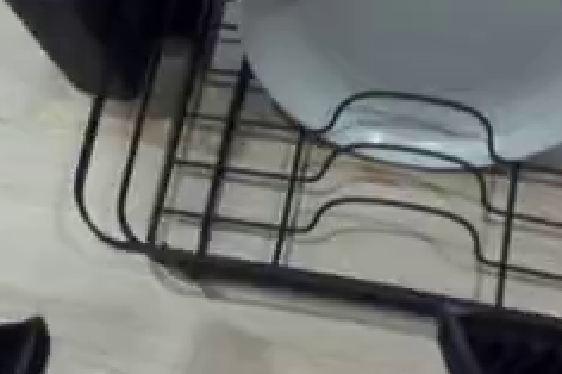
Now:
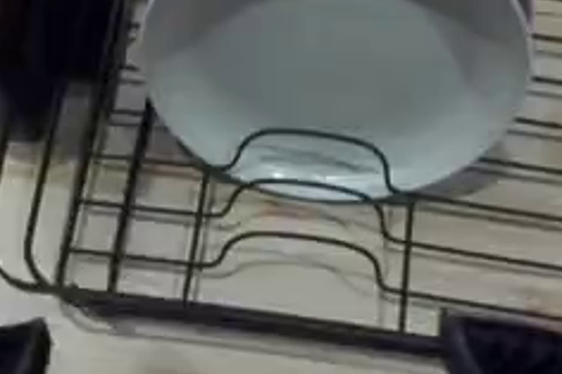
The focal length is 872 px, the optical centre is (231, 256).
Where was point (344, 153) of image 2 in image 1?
[446, 119]
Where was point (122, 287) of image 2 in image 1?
[213, 249]
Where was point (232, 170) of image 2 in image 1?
[328, 133]
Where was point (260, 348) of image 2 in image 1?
[351, 317]
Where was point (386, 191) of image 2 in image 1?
[489, 160]
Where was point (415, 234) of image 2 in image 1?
[518, 205]
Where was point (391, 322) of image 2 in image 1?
[488, 296]
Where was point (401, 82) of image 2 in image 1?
[511, 44]
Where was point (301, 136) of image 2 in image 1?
[401, 100]
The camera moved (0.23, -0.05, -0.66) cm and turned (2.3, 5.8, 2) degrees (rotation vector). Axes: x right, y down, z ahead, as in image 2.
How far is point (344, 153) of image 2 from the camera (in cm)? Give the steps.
In image 1: (446, 119)
Lens distortion: small
Without the rotation = (446, 119) rotated by (-2.3, -5.8, -2) degrees = (349, 151)
Shift in x = 349 - 344 = 5 px, too small to triangulate
Depth ≈ 44.3 cm
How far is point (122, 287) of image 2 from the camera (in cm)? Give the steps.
In image 1: (213, 249)
Lens distortion: small
Without the rotation = (213, 249) rotated by (-2.3, -5.8, -2) degrees = (125, 286)
Shift in x = 125 - 122 = 3 px, too small to triangulate
Depth ≈ 45.0 cm
